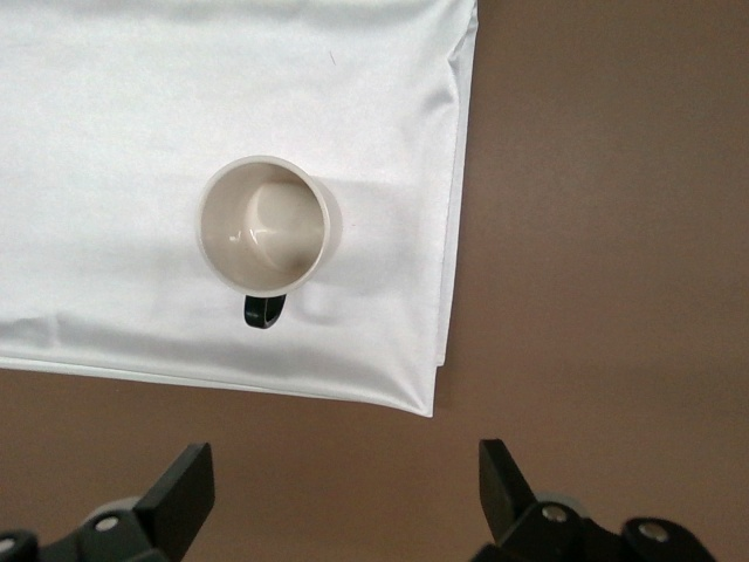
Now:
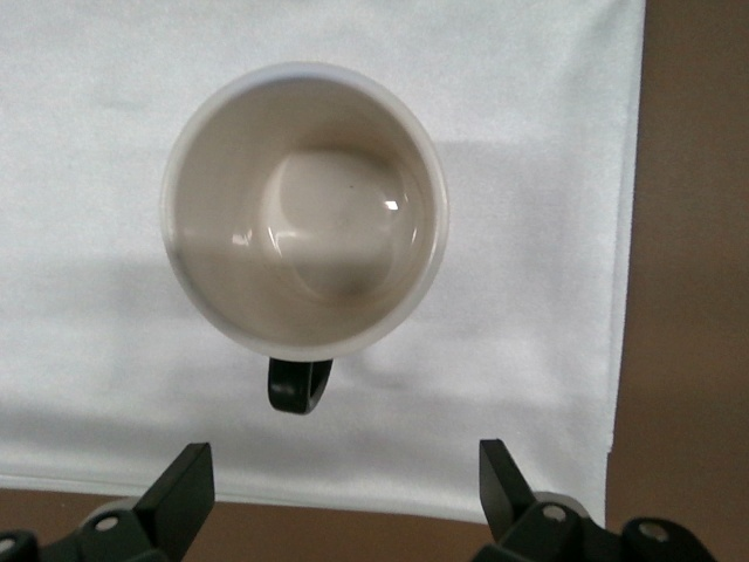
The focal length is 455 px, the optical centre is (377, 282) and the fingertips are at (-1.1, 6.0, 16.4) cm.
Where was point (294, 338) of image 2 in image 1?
[258, 287]
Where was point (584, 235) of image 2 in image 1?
[426, 240]
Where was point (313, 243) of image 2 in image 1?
[276, 236]
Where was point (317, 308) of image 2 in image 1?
[276, 274]
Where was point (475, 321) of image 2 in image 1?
[369, 287]
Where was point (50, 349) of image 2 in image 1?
[114, 293]
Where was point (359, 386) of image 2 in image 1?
[300, 322]
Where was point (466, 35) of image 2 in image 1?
[368, 119]
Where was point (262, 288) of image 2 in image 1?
[246, 262]
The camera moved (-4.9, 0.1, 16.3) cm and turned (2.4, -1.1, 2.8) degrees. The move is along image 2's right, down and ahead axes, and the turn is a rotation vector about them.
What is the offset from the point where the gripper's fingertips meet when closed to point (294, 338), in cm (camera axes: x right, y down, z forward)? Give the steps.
In image 1: (258, 287)
Lens distortion: small, but the shift is too small to rely on once the turn is undone
Depth by eye ≈ 15.8 cm
Right of the camera = (x − centre x) × depth ÷ focal length = (294 − 377) × 15.8 ÷ 455 = -2.9 cm
Down from the camera = (y − centre y) × depth ÷ focal length = (338 − 282) × 15.8 ÷ 455 = 1.9 cm
Offset = (right, down, depth) − fingertips = (-2.9, 1.9, 15.8) − (-1.1, 6.0, 16.4) = (-1.8, -4.1, -0.6) cm
Is that point where the fingertips would close? no
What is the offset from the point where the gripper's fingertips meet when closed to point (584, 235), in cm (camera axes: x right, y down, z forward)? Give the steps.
In image 1: (426, 240)
Lens distortion: small
Corrected for the turn = (426, 240) rotated by (-2.4, 1.1, -2.8) degrees = (433, 257)
Parallax in x = 433 − 584 = -151 px
Pixels from centre = 433 − 377 = 56 px
Depth = (focal length × move right − pixels from centre × move ahead) ÷ parallax = (455 × (-4.9) − 56 × 16.3) ÷ (-151) = (-2229.5 − 912.8) ÷ (-151) = -3142.3 ÷ (-151) = 20.8 cm
Right of the camera = (x − centre x) × depth ÷ focal length = (584 − 377) × 20.8 ÷ 455 = 9.5 cm
Down from the camera = (y − centre y) × depth ÷ focal length = (235 − 282) × 20.8 ÷ 455 = -2.1 cm
Offset = (right, down, depth) − fingertips = (9.5, -2.1, 20.8) − (-1.1, 6.0, 16.4) = (10.6, -8.1, 4.4) cm
Is that point where the fingertips would close? no
